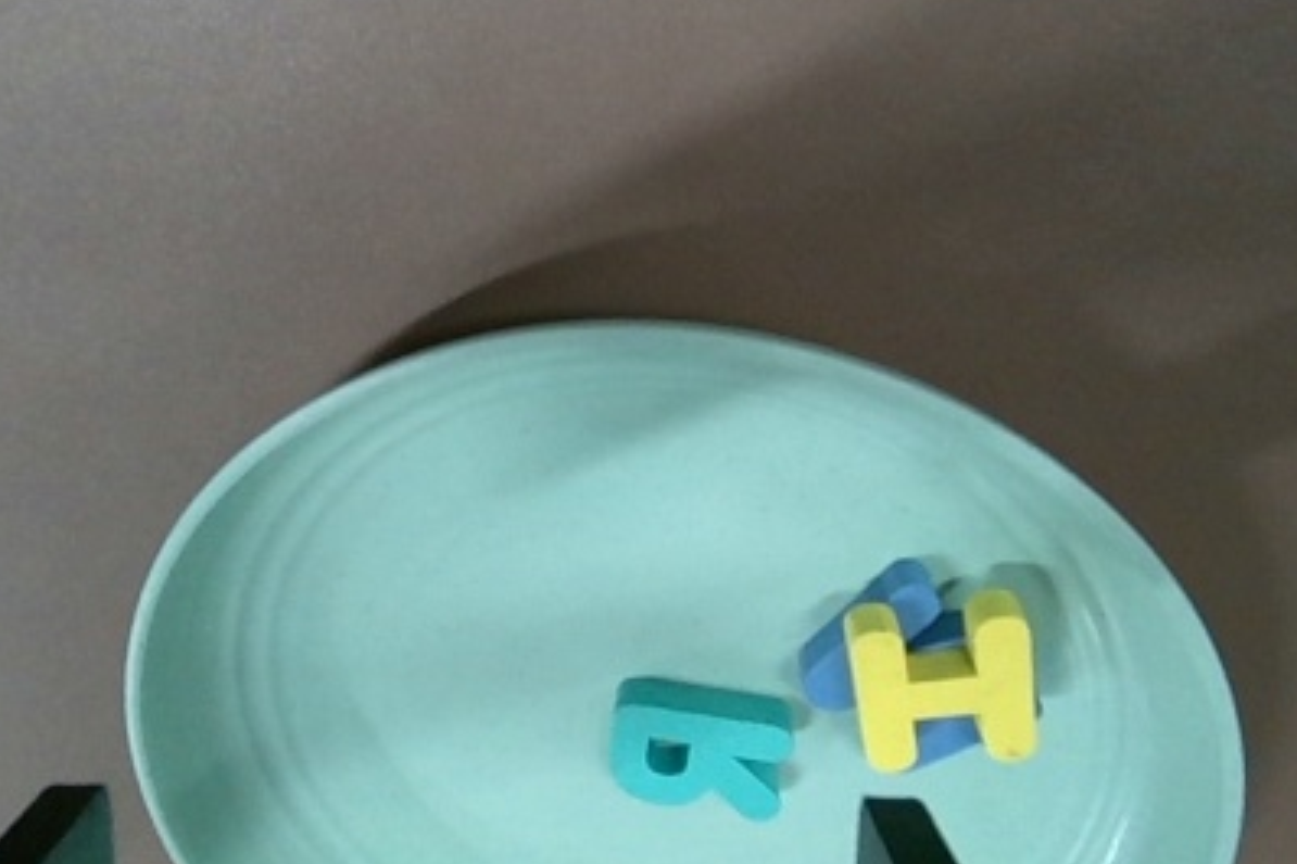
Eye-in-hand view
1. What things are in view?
A mint green plate holding a teal letter R, a yellow letter H and a blue letter, on a brownish-grey surface, with dark gripper fingers at the bottom edge.
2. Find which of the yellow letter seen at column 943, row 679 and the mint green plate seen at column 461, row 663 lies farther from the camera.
mint green plate
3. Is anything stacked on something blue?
Yes, a yellow letter H.
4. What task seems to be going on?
Picking or placing toy letters on a plate.
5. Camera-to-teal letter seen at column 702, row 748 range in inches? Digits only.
9
